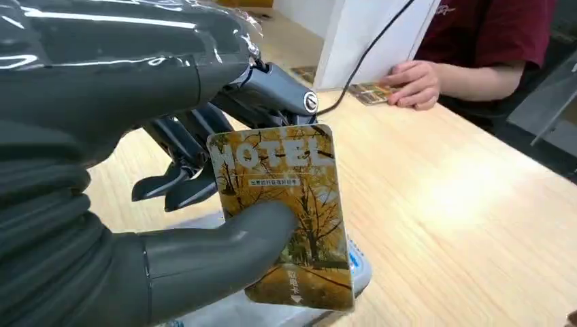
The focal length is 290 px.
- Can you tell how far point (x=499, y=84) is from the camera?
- 558 millimetres from the camera.
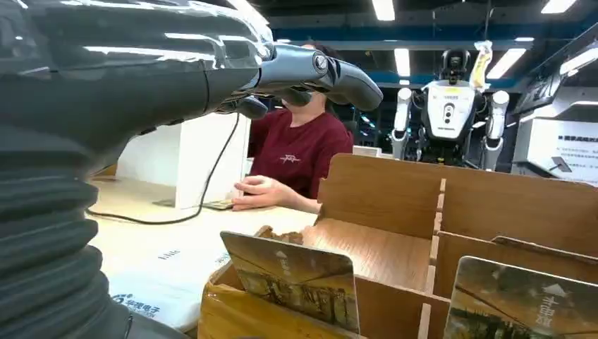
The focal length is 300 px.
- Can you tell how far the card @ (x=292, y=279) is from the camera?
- 122 millimetres from the camera.
